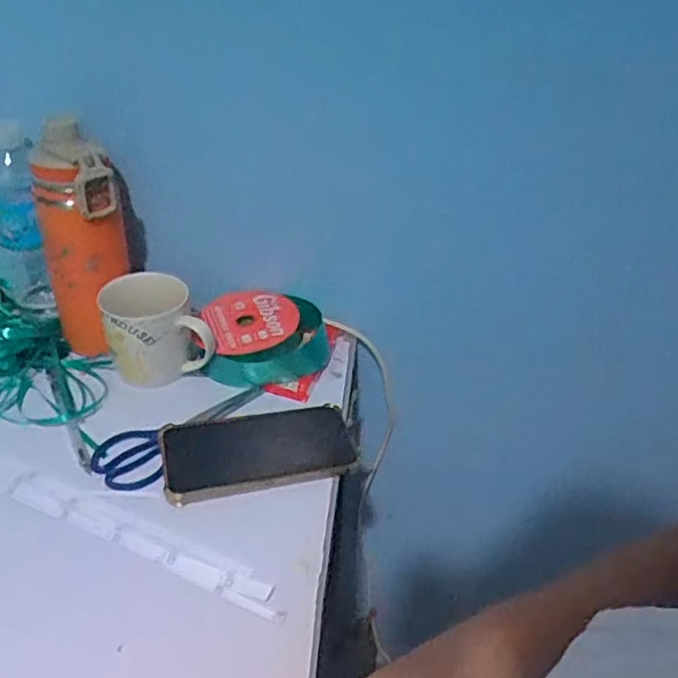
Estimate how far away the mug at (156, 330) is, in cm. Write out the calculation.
Edge pixels: (129, 273), (175, 380)
Actual size parallel to the image plane ≈ 11.5 cm
Size in pixels = √((175 − 129)² + (380 − 273)²) = 116 px
Focal length ≈ 650 px
Depth = focal length × actual size ÷ size in pixels = 650 × 11.5 ÷ 116 = 64.4 cm
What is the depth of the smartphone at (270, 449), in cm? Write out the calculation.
Edge pixels: (162, 468), (356, 443)
Actual size parallel to the image plane ≈ 17.1 cm
Size in pixels = √((356 − 162)² + (468 − 443)²) = 196 px
Depth = focal length × actual size ÷ size in pixels = 650 × 17.1 ÷ 196 = 56.7 cm
